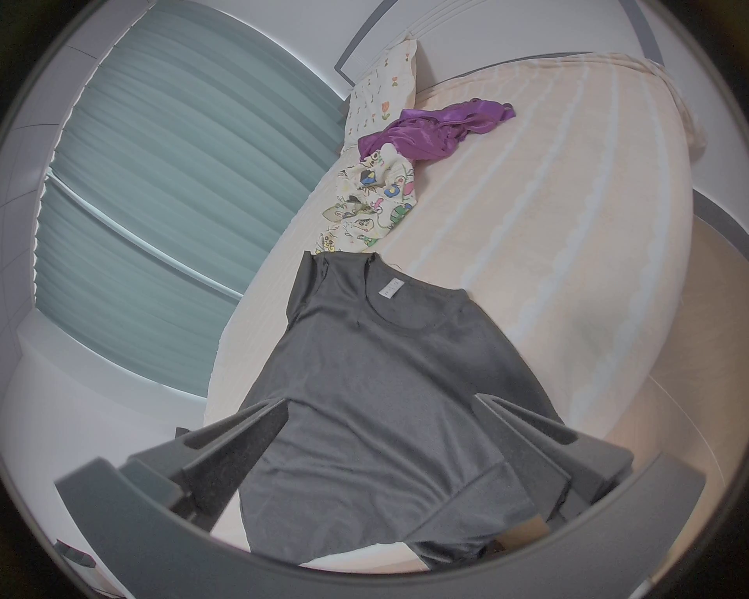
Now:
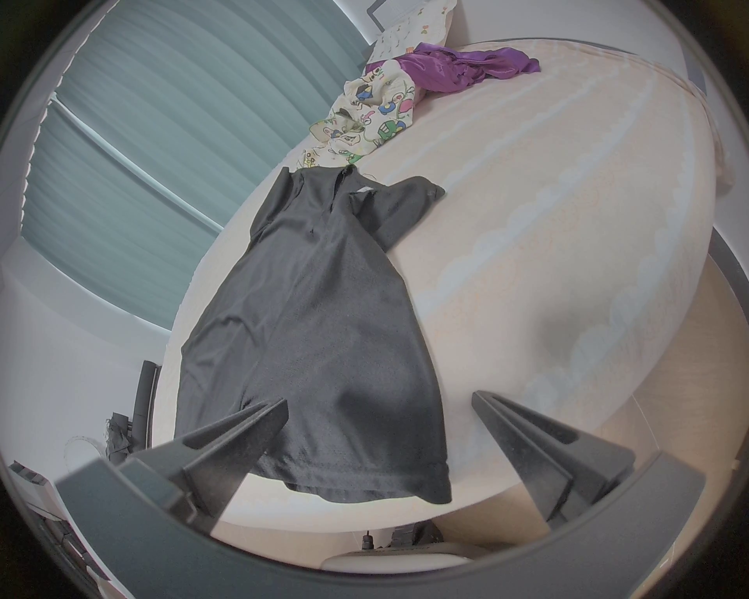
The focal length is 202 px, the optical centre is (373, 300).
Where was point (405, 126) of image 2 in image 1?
[411, 207]
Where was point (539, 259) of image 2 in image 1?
[541, 345]
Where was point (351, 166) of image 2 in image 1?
[374, 254]
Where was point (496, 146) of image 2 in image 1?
[498, 234]
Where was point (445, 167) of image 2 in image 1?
[460, 260]
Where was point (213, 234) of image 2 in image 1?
[233, 301]
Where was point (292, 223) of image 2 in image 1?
[332, 310]
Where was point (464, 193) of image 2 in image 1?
[480, 290]
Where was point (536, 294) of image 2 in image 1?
[541, 372]
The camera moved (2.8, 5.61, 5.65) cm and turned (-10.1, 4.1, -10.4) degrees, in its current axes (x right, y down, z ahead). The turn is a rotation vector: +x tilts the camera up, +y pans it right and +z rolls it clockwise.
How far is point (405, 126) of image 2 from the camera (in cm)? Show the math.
In image 1: (411, 207)
Lens distortion: too large to triangulate
Depth ≈ 24.3 cm
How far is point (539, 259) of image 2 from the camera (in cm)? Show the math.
In image 1: (541, 345)
Lens distortion: too large to triangulate
Depth ≈ 8.8 cm
